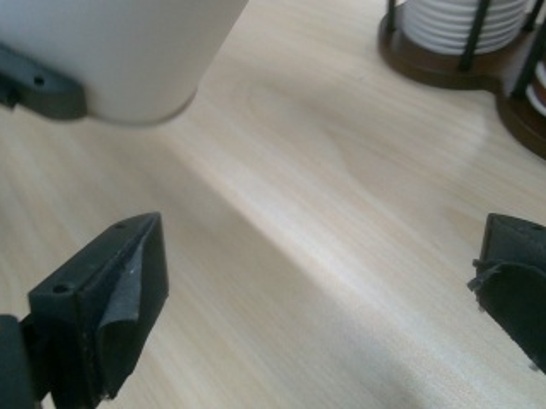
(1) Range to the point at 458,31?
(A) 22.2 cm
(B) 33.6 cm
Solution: A
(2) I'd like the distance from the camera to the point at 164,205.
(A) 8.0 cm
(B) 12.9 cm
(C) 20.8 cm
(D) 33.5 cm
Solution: C
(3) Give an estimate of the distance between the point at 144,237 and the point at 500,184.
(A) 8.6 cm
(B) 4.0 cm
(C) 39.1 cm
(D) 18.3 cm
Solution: D
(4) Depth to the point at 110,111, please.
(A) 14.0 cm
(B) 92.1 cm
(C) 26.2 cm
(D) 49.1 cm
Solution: A
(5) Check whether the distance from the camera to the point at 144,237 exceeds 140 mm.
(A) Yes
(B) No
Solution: B
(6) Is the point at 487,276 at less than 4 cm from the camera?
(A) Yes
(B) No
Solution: B
